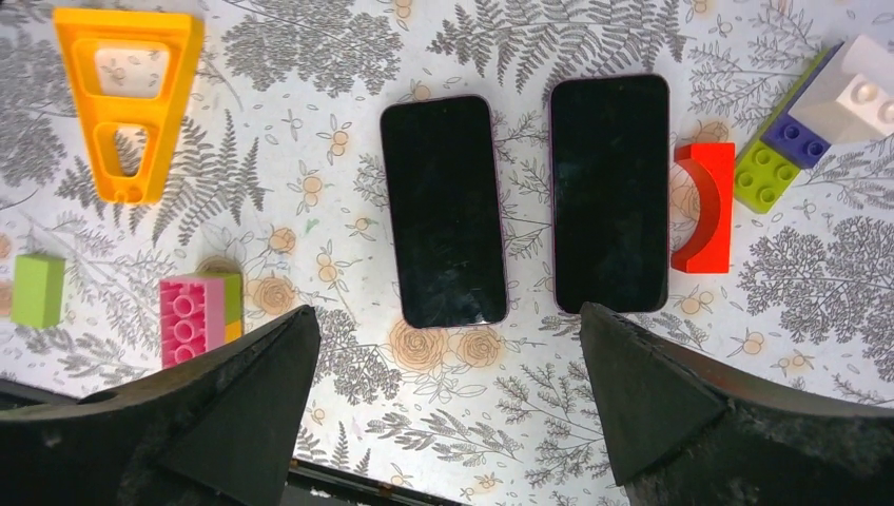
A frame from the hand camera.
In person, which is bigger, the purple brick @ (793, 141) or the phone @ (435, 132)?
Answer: phone
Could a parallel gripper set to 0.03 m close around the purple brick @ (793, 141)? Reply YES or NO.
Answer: YES
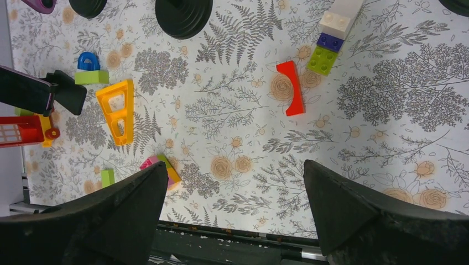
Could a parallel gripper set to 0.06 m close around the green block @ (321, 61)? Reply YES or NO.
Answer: YES
